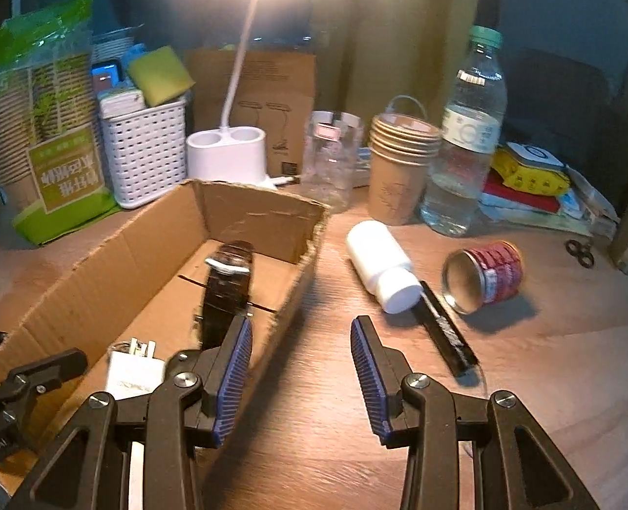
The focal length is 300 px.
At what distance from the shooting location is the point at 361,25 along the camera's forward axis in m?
0.337

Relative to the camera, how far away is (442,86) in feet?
1.228

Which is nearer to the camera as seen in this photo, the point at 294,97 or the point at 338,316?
the point at 338,316

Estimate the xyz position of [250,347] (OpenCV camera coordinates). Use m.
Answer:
(-0.025, 0.036, 0.113)

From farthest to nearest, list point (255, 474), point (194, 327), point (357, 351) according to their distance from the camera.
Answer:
point (194, 327)
point (255, 474)
point (357, 351)

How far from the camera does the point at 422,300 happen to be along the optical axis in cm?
22.9

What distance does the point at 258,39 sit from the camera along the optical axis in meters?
0.343

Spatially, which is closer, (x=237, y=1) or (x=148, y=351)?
(x=148, y=351)

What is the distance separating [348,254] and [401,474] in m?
0.201

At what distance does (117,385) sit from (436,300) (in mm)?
232

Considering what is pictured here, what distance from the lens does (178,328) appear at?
20.3 cm

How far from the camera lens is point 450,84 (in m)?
0.369

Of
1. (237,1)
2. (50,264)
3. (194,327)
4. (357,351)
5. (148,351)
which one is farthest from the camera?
(237,1)

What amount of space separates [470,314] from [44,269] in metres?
0.421

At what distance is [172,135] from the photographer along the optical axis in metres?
0.300

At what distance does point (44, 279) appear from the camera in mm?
212

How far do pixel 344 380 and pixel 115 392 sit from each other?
14.5 cm

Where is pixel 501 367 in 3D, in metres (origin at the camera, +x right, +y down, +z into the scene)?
(0.152, 0.091, 0.197)

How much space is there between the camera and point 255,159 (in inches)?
12.94

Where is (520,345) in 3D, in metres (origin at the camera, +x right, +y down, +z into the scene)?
(0.184, 0.081, 0.213)

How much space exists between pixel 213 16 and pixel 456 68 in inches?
14.66

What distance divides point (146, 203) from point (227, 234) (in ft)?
0.459

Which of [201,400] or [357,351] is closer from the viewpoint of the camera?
[201,400]
